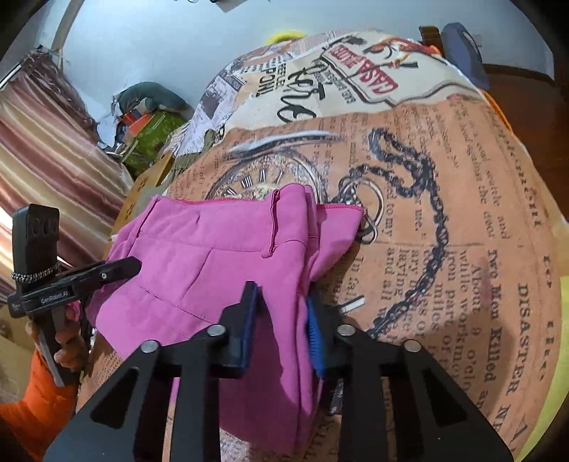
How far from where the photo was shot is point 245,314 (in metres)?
0.089

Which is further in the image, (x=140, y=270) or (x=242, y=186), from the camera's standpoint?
(x=242, y=186)

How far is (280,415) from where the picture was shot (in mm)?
79

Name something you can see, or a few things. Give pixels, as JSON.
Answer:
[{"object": "striped curtain", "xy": [53, 149]}]

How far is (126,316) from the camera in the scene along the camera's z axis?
5.64 inches

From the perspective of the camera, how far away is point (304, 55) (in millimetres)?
395

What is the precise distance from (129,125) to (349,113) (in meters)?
1.742

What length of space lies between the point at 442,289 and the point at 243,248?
0.431 ft

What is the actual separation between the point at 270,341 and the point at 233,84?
604mm

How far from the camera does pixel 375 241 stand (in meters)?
0.142

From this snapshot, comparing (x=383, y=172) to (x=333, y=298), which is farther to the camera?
(x=383, y=172)

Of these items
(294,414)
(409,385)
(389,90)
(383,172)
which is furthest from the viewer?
(389,90)

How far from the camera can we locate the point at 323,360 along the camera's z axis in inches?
2.57

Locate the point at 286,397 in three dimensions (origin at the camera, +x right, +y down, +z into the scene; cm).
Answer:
(0.4, 7.7, 8.3)

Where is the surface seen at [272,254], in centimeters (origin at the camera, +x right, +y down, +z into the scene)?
(-0.4, 1.2, 13.3)

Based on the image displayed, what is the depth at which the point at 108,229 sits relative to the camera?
1.348 m

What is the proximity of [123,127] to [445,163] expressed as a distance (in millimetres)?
1963

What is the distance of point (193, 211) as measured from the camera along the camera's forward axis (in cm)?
18.7
